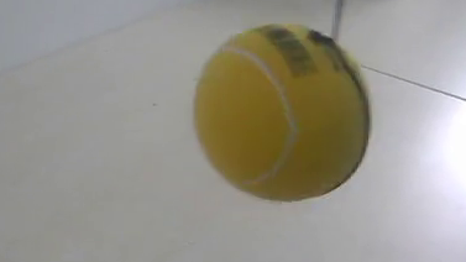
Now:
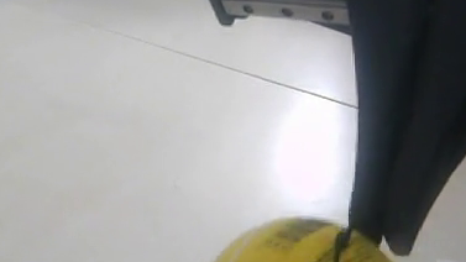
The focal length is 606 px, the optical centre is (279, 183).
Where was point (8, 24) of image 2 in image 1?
[179, 27]
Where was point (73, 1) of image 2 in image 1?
[234, 5]
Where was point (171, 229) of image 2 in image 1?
[314, 224]
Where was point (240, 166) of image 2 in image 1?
[381, 167]
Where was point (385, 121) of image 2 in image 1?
moved
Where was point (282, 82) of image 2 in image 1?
[428, 84]
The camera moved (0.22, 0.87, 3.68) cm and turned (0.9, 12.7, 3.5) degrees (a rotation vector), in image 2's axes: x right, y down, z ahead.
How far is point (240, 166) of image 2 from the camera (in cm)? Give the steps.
In image 1: (381, 167)
Lens distortion: small
Corrected for the turn = (381, 167) rotated by (-0.9, -12.7, -3.5) degrees = (245, 175)
Disparity in y = 175 − 166 = 9 px, too small to triangulate
Depth by eye ≈ 63.3 cm
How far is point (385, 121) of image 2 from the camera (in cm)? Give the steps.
In image 1: it moved, so can't triangulate
Depth by eye ≈ 15.8 cm
